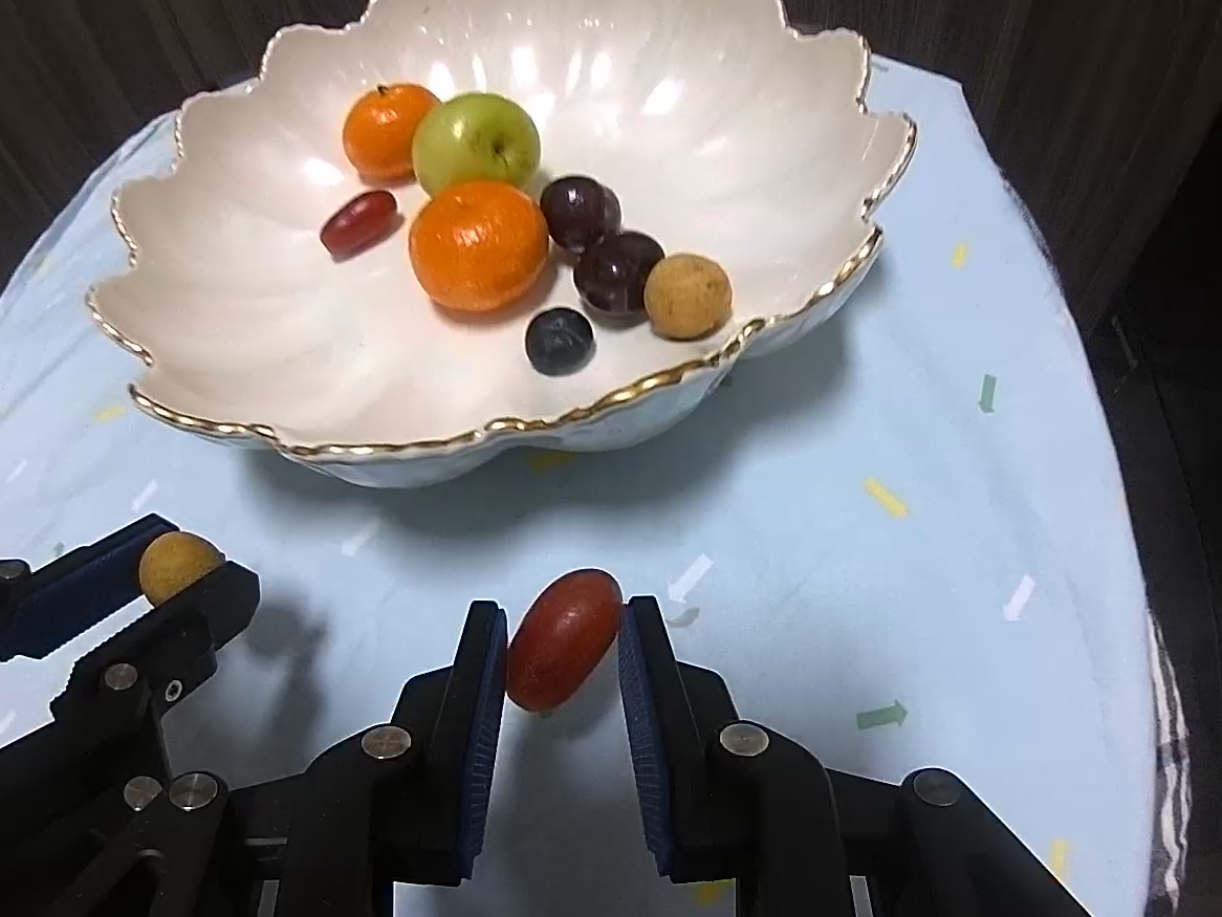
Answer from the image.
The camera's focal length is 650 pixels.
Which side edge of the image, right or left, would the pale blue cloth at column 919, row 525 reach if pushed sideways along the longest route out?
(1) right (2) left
(2) left
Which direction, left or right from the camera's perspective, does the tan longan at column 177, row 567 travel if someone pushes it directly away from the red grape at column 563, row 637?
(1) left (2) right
(1) left
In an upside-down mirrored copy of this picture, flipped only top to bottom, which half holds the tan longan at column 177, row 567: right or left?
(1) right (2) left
(2) left
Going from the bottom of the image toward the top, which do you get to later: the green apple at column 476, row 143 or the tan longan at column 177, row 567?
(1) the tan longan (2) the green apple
(2) the green apple
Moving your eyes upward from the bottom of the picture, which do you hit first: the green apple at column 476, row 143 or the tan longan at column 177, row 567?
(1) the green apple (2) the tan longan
(2) the tan longan
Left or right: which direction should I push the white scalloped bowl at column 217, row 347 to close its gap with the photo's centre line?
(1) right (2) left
(1) right
